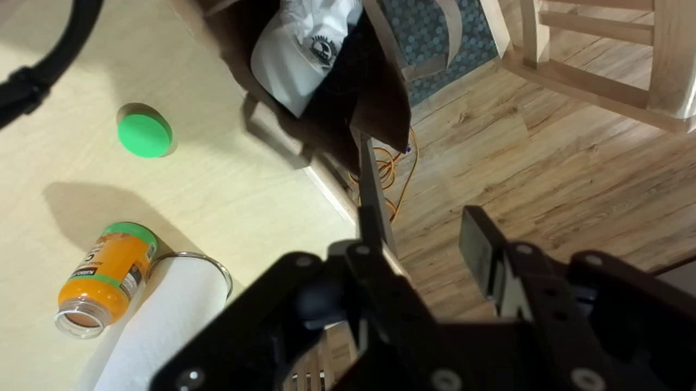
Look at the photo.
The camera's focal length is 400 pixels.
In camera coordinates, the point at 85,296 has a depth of 54.8 cm.
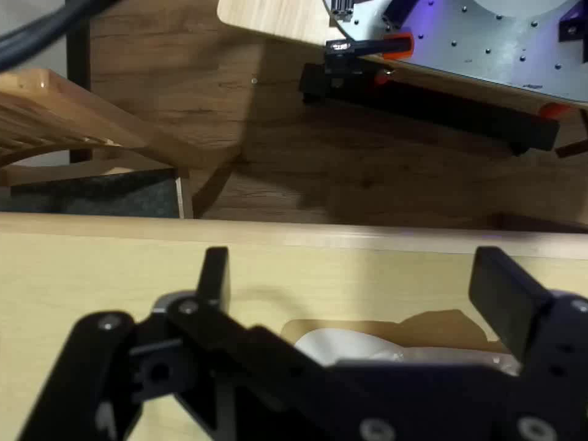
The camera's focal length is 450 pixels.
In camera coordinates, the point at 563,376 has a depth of 8.7 cm.
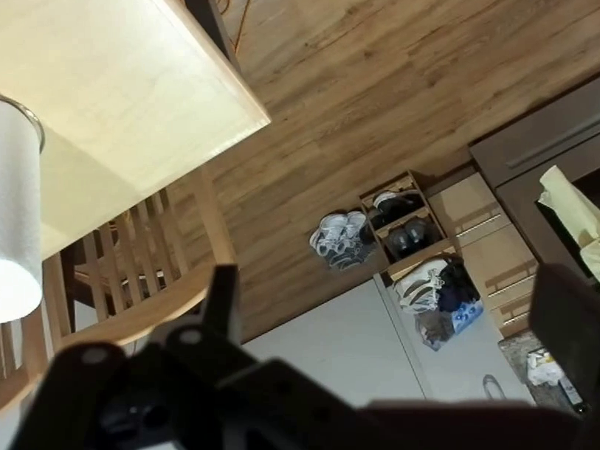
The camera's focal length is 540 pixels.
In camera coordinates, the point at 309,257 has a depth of 267.1 cm.
